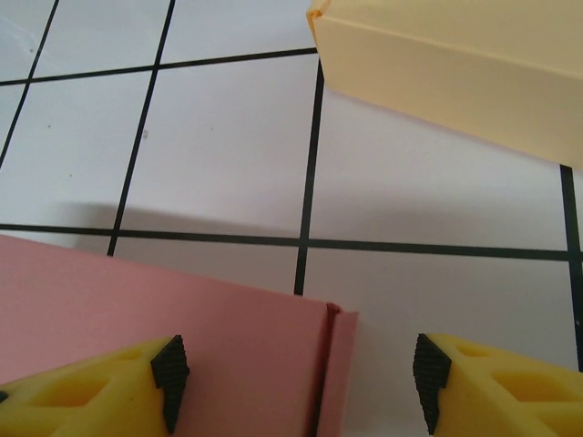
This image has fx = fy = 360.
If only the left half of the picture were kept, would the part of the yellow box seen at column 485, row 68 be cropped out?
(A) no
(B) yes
B

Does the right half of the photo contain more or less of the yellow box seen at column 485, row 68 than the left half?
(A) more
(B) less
A

